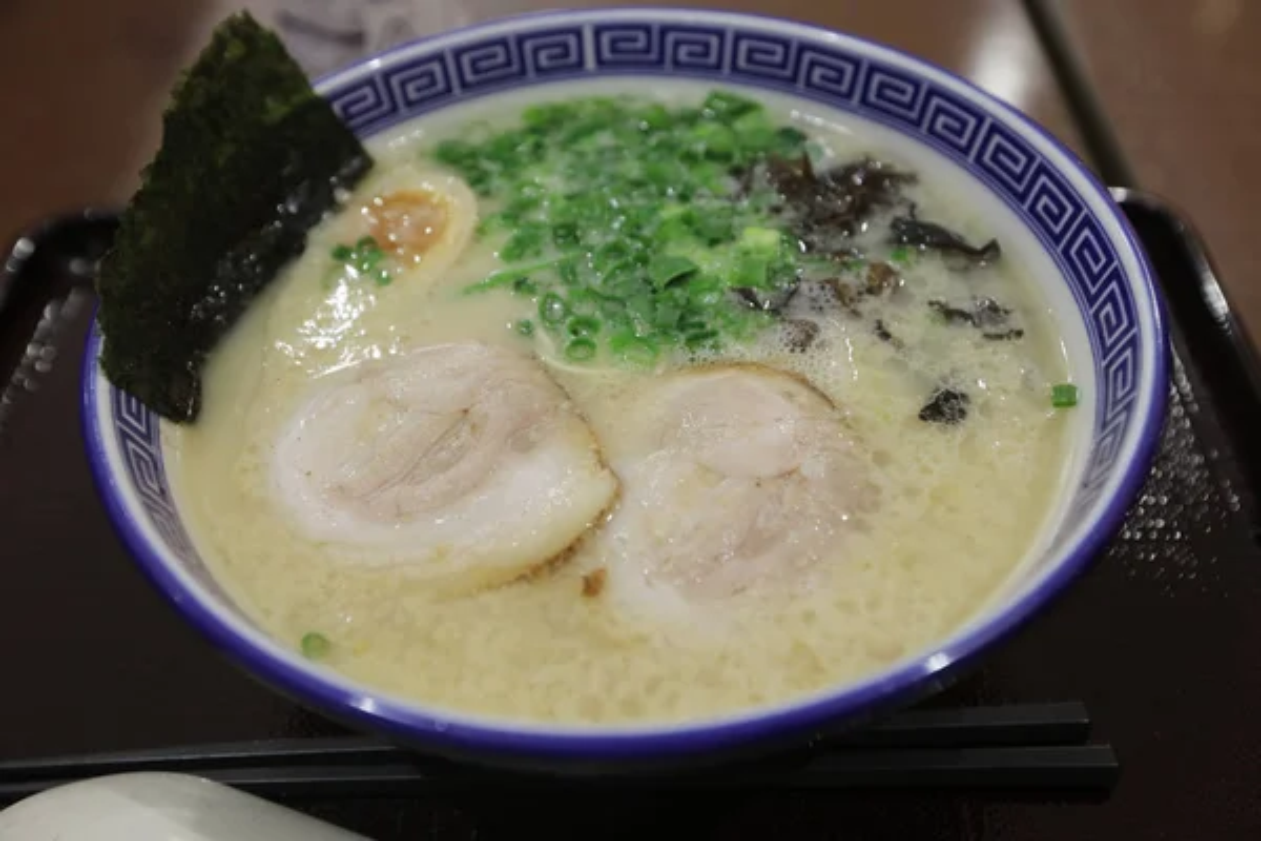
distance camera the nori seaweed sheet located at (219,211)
13.2 inches.
